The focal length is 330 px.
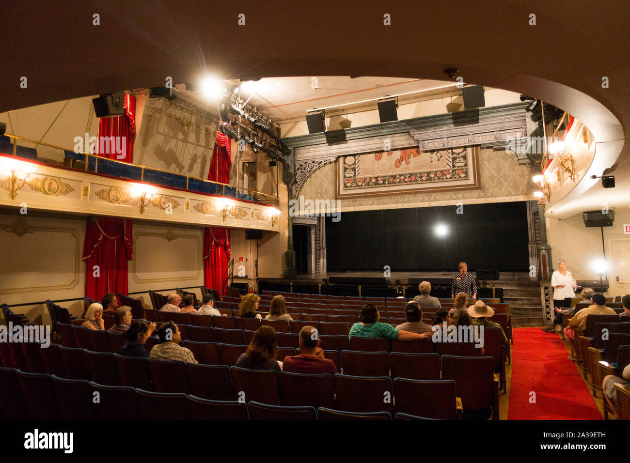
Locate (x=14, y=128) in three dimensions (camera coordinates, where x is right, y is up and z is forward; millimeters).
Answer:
(-6276, 2159, 6879)

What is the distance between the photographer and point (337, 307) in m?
6.55

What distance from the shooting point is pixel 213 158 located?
1198 centimetres

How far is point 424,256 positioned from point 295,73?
13.5 meters

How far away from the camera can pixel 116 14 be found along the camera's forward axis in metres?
1.88

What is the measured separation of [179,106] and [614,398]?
11908 millimetres

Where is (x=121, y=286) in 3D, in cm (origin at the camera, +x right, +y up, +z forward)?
(-505, -144, 862)

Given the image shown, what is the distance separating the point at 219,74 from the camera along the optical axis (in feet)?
7.95

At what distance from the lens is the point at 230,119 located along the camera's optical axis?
32.7ft

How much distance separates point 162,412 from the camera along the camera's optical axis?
1.99 m

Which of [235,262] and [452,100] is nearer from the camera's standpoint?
[452,100]

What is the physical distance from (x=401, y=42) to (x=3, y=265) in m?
8.37

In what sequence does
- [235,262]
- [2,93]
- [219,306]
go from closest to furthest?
[2,93] < [219,306] < [235,262]

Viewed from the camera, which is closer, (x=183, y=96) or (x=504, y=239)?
(x=183, y=96)

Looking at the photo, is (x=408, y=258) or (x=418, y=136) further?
(x=408, y=258)

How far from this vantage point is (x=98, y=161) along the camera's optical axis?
7.37m

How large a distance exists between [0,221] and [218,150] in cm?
685

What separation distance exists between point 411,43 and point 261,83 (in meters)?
9.17

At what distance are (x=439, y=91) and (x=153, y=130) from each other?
361 inches

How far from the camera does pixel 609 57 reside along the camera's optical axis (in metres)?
2.02

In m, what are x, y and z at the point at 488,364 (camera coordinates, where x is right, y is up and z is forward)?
(1.31, -1.00, 2.49)

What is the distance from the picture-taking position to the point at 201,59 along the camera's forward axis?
7.48 feet
